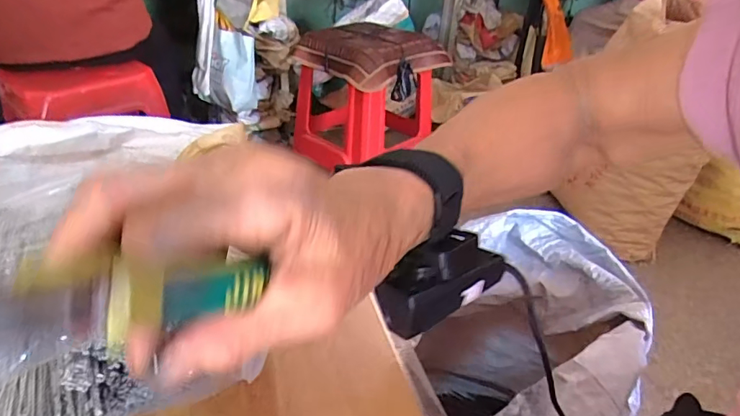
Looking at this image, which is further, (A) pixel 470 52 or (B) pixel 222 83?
(A) pixel 470 52

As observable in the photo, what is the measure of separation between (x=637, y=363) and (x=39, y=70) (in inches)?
55.74

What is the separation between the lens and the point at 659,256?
147.7 centimetres

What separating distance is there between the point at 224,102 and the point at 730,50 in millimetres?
1763

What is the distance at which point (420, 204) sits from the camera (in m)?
0.225

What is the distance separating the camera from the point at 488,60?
233.3cm

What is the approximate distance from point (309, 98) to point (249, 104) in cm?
28.0

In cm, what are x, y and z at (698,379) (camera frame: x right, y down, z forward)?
(73.5, 38.4, 112.8)

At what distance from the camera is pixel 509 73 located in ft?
7.368

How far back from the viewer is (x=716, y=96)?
25.3 centimetres

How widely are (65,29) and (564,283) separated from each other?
127.2 centimetres

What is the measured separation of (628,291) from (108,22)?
4.235 ft

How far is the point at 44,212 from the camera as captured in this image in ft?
1.063

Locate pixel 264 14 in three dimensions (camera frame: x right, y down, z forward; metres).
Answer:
(-0.407, -0.747, 1.850)

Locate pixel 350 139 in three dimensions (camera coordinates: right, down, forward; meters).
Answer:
(-0.064, -0.227, 1.600)

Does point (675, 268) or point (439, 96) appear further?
point (439, 96)

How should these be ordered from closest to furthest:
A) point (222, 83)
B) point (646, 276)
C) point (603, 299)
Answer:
1. point (603, 299)
2. point (646, 276)
3. point (222, 83)

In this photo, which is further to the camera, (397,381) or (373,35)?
(373,35)

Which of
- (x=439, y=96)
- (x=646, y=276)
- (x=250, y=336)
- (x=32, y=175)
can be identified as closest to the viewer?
(x=250, y=336)

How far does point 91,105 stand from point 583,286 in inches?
45.43

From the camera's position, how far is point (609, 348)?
0.538 m

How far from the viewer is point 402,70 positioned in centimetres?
151.6

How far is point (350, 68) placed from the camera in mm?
1395
